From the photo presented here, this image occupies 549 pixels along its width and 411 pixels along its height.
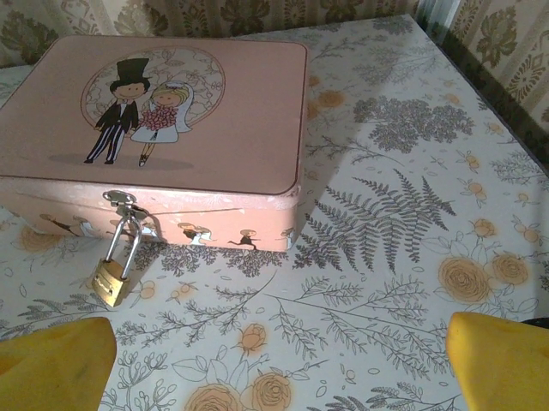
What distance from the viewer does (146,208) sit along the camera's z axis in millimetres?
240

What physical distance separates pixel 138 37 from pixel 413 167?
29.8cm

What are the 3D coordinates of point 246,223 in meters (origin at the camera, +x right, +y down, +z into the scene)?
(-0.022, 0.013, 0.246)

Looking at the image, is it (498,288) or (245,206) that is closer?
(245,206)

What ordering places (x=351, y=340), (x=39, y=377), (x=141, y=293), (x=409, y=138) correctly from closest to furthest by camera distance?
1. (x=39, y=377)
2. (x=351, y=340)
3. (x=141, y=293)
4. (x=409, y=138)

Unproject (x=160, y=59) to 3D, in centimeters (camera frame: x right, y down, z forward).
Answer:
(-10.4, -13.0, 29.7)

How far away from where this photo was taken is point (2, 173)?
8.97 inches

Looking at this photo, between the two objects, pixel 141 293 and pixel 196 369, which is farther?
pixel 141 293

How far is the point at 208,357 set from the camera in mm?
241

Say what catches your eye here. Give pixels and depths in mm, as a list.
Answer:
- pink tin [155, 129]: 249 mm
- padlock [115, 278]: 248 mm

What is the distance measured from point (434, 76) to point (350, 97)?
0.117 m

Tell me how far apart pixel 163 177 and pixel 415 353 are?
217mm

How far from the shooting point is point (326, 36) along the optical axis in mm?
468

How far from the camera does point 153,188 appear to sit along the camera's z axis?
220 mm

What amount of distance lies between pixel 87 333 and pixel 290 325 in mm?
190

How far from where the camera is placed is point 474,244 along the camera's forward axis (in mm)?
288

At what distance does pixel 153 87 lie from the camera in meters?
0.276

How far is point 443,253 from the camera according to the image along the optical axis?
0.931 feet
